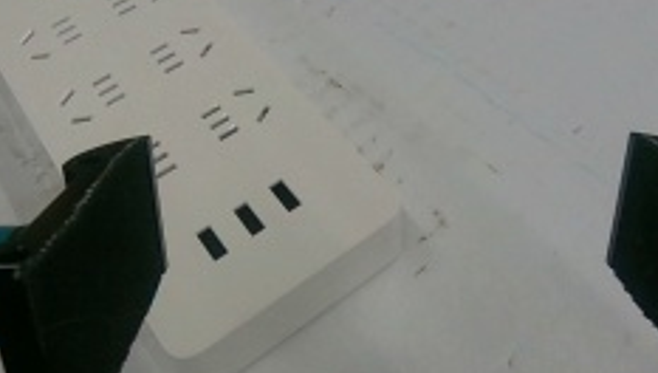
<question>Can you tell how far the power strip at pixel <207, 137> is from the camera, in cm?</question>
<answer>21.7cm, roughly.</answer>
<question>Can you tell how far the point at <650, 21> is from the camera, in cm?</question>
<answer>26.9cm, roughly.</answer>
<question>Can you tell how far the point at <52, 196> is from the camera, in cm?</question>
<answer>24.6cm, roughly.</answer>
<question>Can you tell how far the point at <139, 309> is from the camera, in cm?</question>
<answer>10.1cm, roughly.</answer>
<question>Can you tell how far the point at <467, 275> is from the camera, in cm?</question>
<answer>21.1cm, roughly.</answer>
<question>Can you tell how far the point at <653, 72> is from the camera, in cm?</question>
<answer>25.3cm, roughly.</answer>
